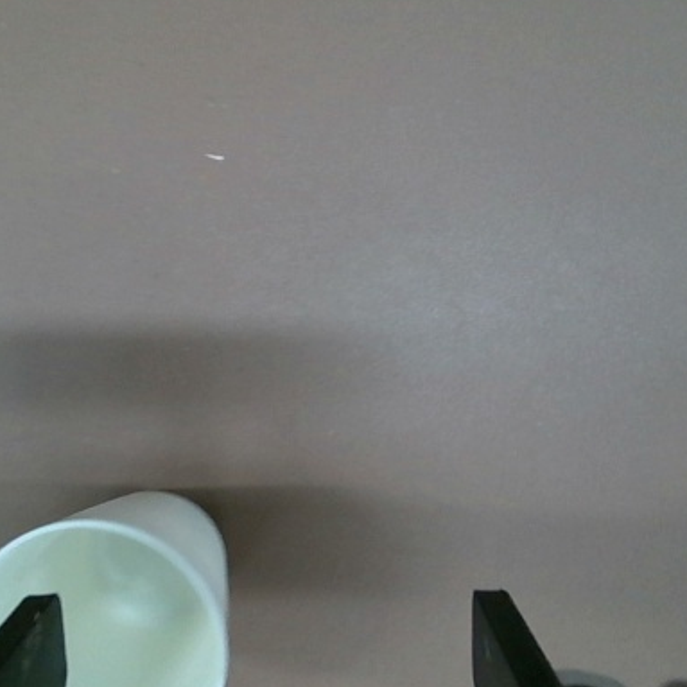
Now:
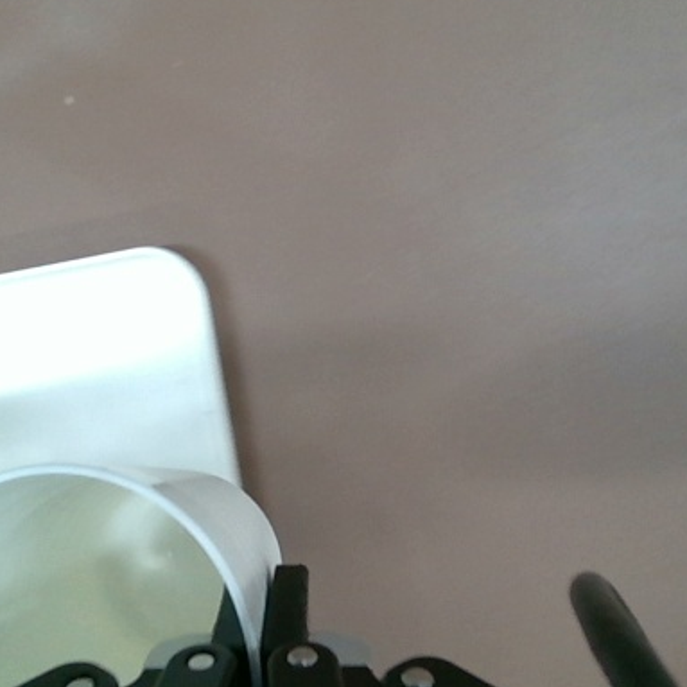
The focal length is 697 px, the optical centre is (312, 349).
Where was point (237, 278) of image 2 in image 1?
out of view
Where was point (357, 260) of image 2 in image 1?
out of view
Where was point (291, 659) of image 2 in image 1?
on the gripper
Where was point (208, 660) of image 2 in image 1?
on the gripper
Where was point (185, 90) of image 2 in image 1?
out of view
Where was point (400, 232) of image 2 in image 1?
out of view
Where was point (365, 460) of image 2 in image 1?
out of view
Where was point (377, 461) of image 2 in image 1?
out of view
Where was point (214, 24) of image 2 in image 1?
out of view
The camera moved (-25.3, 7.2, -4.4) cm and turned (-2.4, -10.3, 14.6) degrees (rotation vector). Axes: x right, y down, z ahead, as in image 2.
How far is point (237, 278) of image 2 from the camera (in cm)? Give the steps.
In image 1: out of view, so can't triangulate
Estimated depth ≈ 37.1 cm
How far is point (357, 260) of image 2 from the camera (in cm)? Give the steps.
In image 1: out of view, so can't triangulate
Estimated depth ≈ 35.9 cm
